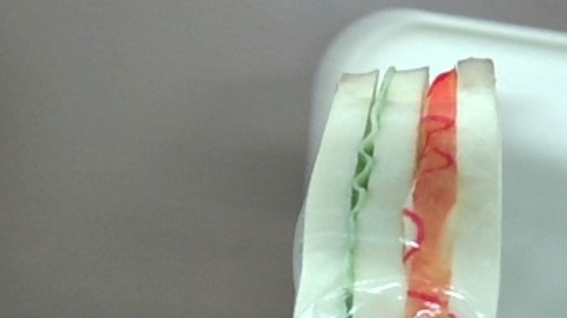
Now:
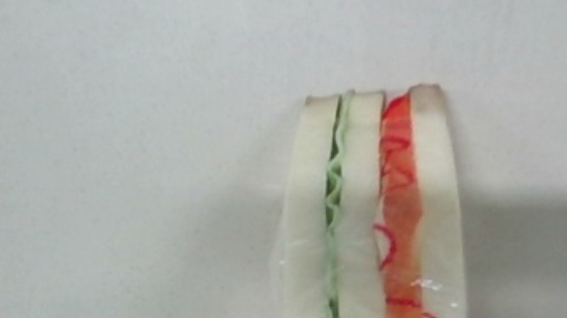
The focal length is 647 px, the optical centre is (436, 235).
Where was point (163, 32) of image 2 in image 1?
out of view
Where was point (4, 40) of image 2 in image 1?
[517, 137]
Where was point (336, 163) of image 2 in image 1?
moved
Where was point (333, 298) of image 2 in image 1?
moved
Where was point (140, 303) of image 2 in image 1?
out of view
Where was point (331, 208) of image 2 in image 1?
moved
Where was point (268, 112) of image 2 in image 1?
out of view
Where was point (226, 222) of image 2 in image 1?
out of view
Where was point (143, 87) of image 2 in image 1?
out of view
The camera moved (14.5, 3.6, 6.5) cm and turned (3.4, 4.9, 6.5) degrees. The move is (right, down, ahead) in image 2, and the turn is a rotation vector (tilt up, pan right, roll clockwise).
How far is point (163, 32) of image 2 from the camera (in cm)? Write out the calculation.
Match in image 1: out of view, so can't triangulate
Depth by eye ≈ 20.9 cm
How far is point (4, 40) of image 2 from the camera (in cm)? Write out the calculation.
Match in image 1: (517, 137)
Lens distortion: small
Corrected for the turn = (517, 137) rotated by (-3.4, -4.9, -6.5) degrees = (452, 171)
Shift in x = 452 - 4 = 448 px
Pixels from centre = 452 - 436 = 16 px
Depth = (focal length × move right - pixels from centre × move ahead) / shift = (647 × 14.5 - 16 × 6.5) / 448 = (9381.5 - 104) / 448 = 9277.5 / 448 = 20.7 cm
